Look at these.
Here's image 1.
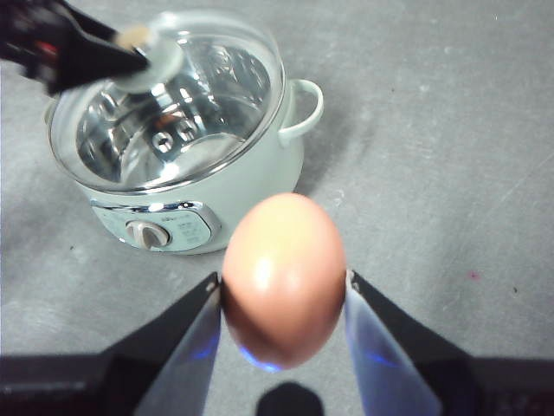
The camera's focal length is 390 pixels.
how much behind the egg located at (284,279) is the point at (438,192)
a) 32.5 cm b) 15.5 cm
a) 32.5 cm
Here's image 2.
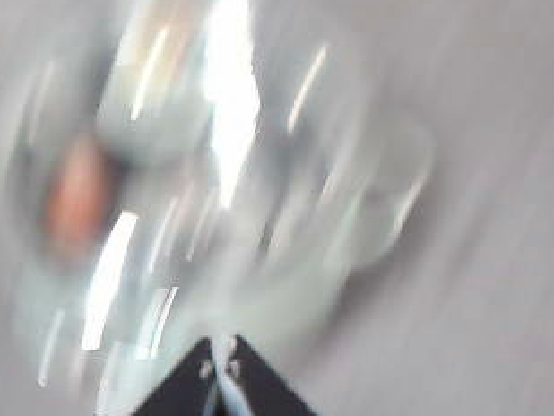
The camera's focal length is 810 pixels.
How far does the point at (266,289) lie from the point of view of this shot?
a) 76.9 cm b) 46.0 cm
b) 46.0 cm
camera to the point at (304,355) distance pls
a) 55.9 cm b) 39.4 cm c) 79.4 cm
a) 55.9 cm
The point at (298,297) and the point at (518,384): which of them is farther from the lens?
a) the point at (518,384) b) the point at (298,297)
a) the point at (518,384)
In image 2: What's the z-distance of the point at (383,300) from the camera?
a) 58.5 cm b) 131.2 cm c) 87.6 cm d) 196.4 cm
a) 58.5 cm
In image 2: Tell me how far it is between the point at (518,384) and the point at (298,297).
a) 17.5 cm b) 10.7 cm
a) 17.5 cm
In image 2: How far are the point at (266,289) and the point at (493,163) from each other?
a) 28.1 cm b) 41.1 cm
a) 28.1 cm
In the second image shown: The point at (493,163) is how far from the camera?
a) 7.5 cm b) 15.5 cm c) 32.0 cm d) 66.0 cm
d) 66.0 cm
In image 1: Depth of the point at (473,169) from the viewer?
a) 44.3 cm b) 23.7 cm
a) 44.3 cm
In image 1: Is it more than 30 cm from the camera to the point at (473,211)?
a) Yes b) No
a) Yes
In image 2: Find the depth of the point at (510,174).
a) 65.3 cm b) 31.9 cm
a) 65.3 cm
